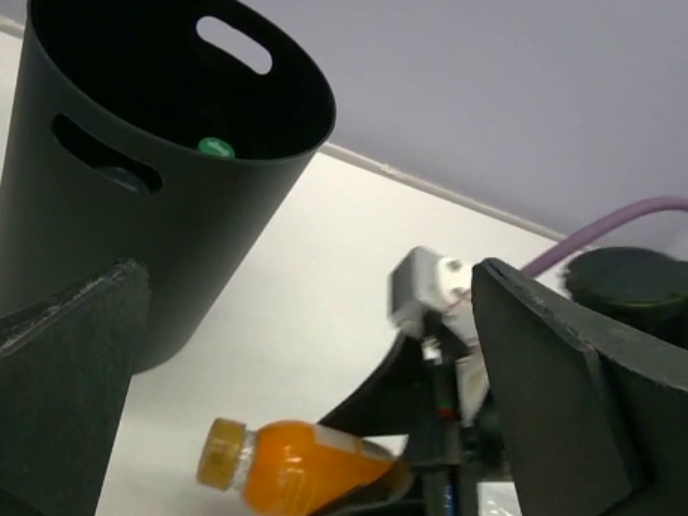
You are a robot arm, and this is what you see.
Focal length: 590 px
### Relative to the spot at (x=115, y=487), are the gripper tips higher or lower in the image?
higher

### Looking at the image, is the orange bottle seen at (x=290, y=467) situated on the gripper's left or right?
left

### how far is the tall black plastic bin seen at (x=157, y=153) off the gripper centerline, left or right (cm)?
8.1 cm to the left

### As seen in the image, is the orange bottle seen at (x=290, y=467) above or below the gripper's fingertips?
below

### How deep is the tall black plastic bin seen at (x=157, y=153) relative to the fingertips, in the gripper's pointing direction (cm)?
approx. 12.2 cm

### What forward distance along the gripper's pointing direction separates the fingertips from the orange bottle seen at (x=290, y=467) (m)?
approx. 0.013 m

